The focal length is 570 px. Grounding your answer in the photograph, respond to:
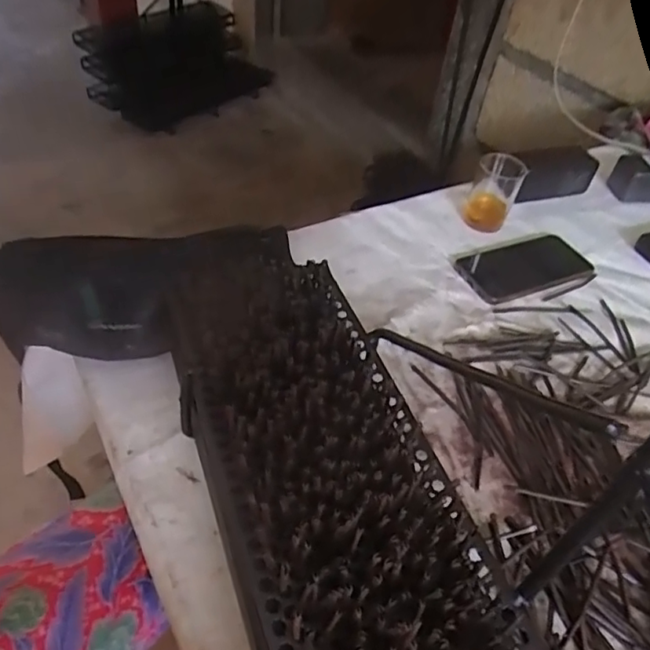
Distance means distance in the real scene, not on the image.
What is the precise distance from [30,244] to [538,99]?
1.291 meters

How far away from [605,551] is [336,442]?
0.240 meters

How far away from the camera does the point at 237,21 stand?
2.387 meters

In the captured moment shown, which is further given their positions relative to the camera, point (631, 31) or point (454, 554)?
point (631, 31)

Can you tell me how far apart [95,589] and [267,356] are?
0.790ft

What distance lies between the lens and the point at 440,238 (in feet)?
2.375

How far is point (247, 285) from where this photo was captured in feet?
1.450

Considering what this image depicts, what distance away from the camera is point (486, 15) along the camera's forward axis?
1.300m

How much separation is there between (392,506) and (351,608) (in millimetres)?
61

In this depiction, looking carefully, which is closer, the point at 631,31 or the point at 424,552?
the point at 424,552

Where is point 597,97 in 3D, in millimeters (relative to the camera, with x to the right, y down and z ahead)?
(585, -488, 1231)

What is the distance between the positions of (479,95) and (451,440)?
1230mm

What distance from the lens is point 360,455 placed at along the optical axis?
1.137ft

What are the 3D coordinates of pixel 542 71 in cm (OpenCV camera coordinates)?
(51.8, -60.6, 136.8)

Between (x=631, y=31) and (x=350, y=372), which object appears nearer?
(x=350, y=372)

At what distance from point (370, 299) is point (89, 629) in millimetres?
393

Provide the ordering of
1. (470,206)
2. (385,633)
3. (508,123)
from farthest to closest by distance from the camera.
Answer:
(508,123), (470,206), (385,633)

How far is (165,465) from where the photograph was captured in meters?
0.453

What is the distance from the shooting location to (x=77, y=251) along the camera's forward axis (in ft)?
1.697

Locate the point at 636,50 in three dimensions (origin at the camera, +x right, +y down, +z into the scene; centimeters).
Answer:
(61.6, -54.3, 113.6)

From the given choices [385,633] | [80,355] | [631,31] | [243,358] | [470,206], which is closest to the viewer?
[385,633]

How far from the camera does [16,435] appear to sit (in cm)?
106.5

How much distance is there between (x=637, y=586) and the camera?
423 millimetres
